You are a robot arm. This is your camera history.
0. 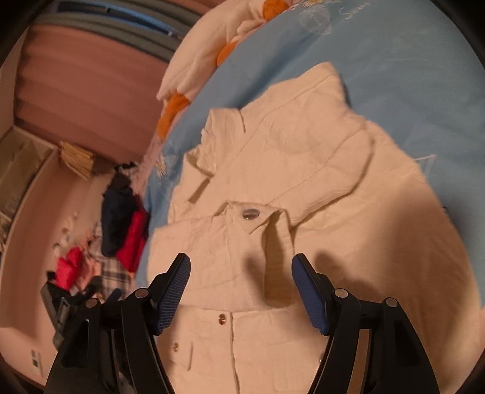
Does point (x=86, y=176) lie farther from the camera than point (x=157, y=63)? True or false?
true
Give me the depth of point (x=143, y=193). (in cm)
66.3 cm
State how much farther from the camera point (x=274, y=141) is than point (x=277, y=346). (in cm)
6.7 cm
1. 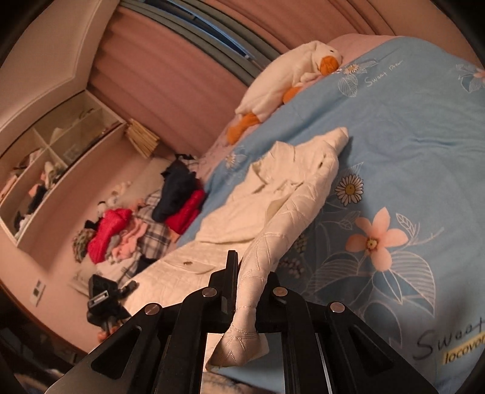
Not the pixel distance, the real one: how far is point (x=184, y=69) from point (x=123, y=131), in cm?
92.0 cm
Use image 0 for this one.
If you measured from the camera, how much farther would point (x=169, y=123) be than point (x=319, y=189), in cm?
43.4 cm
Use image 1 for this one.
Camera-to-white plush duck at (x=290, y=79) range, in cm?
59.6 cm
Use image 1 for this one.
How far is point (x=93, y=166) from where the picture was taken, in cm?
133.2 cm
